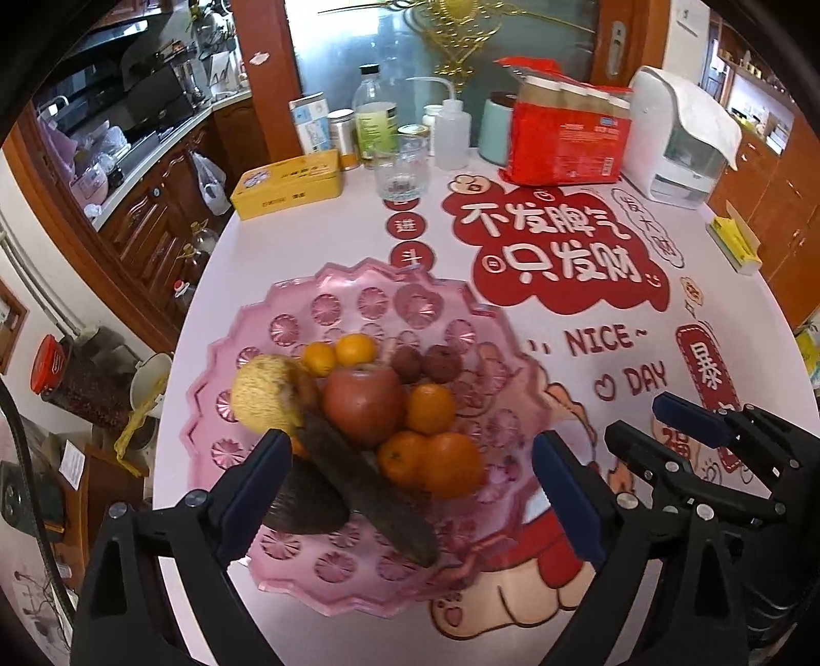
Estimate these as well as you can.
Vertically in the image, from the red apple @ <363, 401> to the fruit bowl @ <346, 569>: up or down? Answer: down
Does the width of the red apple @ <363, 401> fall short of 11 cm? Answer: yes
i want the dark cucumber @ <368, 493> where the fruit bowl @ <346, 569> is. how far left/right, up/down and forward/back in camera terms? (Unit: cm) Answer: 1.5 to the left, 5.0 down, 2.6 back
